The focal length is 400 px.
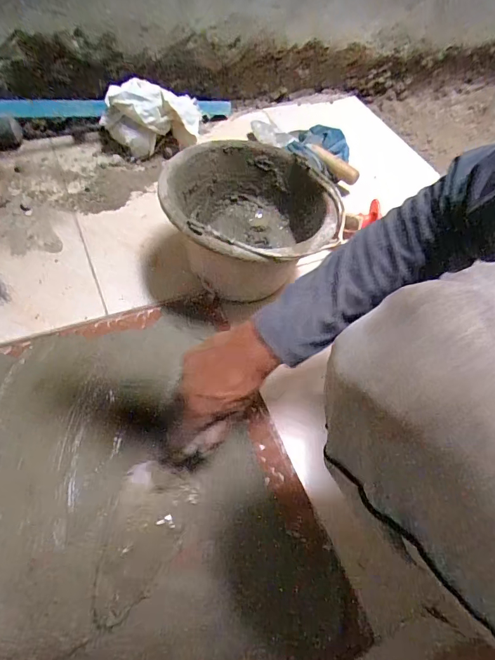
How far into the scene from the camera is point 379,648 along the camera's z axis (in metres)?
0.409

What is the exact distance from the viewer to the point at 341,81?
1114mm

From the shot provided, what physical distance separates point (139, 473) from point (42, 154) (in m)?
0.714

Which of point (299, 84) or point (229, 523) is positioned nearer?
point (229, 523)

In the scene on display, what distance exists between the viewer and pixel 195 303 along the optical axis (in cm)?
63.8

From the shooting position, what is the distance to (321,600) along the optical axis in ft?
1.422

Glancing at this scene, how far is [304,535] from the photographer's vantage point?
1.533ft

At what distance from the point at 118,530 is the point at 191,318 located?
0.306 metres

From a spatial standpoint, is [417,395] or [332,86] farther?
[332,86]

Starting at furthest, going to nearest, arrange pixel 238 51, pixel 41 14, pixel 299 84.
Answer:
pixel 299 84
pixel 238 51
pixel 41 14

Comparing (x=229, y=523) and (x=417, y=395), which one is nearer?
(x=417, y=395)

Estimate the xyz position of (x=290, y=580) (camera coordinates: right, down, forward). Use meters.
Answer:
(0.048, 0.276, 0.442)

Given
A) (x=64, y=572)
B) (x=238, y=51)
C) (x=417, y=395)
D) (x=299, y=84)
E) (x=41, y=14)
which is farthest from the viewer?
(x=299, y=84)

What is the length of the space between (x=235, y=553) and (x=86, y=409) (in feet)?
0.834

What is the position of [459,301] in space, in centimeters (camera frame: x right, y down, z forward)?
(10.6, -1.4, 20.0)

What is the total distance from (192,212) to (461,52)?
1.135m

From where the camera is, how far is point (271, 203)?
0.683 metres

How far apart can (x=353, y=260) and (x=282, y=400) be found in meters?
0.269

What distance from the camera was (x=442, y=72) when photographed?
4.048ft

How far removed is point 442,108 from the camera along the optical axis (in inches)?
51.14

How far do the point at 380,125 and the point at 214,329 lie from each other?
0.835 metres

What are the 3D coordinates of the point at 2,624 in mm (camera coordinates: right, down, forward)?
(-240, 288, 391)

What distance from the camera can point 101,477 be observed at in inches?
18.68
